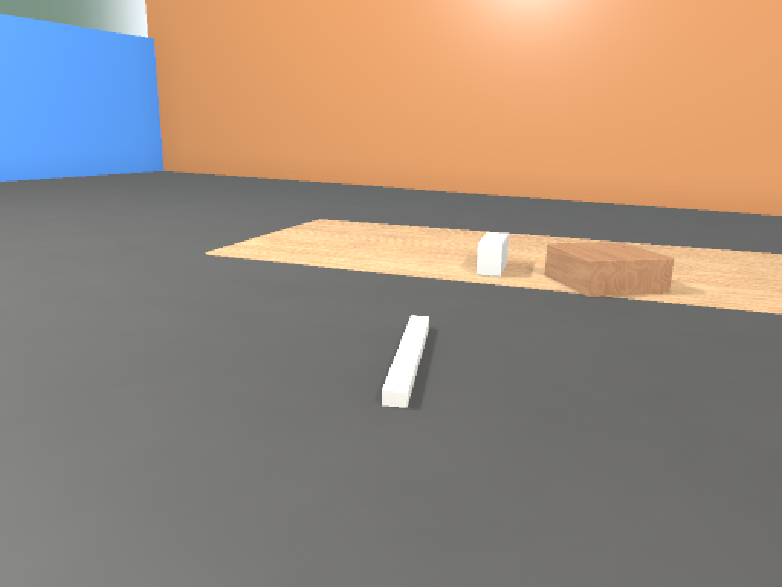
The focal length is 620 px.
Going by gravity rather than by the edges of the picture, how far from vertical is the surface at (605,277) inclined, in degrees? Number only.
0

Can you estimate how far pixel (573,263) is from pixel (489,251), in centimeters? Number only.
7

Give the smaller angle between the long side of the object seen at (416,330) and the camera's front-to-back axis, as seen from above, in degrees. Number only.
8

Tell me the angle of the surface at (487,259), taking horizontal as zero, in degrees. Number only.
90

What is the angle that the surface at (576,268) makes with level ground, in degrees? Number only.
90

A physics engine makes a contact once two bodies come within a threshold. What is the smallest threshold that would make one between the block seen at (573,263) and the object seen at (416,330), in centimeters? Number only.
15

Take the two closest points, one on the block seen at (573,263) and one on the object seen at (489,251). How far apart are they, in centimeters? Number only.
4

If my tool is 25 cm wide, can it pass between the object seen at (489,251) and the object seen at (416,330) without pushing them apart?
No

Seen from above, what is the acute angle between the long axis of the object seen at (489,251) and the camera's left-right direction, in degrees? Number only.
74

